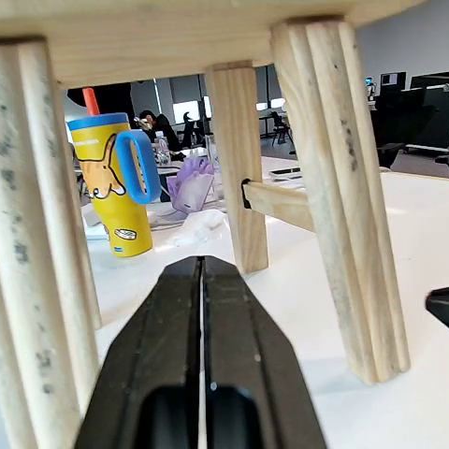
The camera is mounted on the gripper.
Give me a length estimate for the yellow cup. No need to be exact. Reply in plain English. Estimated 0.21 meters.
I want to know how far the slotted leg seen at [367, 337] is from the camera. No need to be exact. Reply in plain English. Around 0.17 meters.
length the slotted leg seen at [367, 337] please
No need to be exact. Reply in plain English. Probably 0.21 meters.
